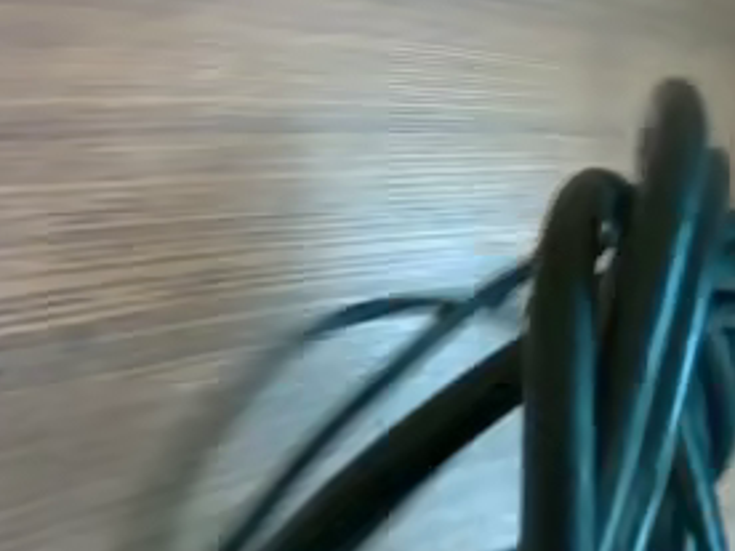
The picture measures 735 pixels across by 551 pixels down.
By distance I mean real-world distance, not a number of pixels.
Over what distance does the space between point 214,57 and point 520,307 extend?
5.83 inches

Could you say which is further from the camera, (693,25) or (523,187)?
(693,25)

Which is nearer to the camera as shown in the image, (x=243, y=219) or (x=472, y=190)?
(x=243, y=219)

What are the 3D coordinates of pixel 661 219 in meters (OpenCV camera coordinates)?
(0.033, -0.006, 0.093)

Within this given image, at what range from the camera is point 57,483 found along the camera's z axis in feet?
0.856

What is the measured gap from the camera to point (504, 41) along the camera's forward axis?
367 millimetres

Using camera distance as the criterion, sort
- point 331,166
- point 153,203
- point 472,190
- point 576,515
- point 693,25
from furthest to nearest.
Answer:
point 693,25
point 472,190
point 331,166
point 153,203
point 576,515

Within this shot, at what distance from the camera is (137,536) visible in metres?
0.271

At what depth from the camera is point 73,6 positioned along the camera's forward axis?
27.3 centimetres

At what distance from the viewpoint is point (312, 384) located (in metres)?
0.307

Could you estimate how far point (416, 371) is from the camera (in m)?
0.333

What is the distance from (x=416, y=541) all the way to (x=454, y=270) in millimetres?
107

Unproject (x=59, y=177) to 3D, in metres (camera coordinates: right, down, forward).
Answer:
(-0.083, -0.026, 0.268)

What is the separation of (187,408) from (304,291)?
0.055 m

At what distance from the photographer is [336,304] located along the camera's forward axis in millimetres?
315

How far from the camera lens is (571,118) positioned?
38.8 cm

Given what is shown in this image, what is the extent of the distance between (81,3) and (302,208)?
0.086 meters
